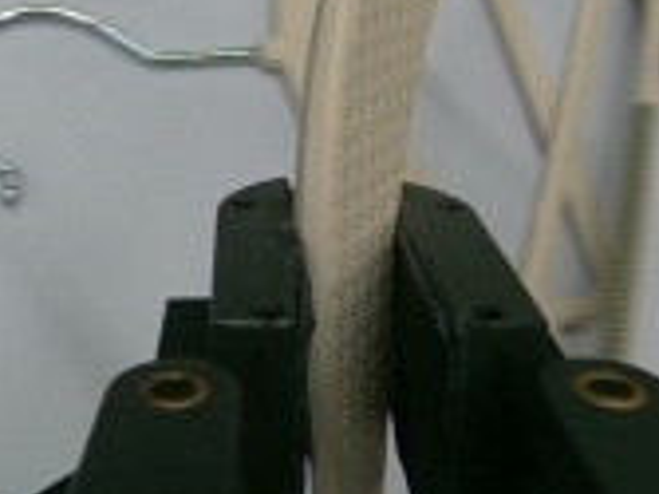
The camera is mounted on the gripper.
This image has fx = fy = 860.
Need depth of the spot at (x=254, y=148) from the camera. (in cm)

20.0 centimetres

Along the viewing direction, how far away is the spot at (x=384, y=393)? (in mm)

93 millimetres

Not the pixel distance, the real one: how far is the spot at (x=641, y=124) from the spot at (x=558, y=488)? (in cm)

19.0 centimetres

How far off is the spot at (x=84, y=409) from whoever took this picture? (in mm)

163 millimetres

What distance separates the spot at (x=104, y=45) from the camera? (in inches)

7.9 inches

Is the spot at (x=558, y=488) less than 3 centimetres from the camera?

No

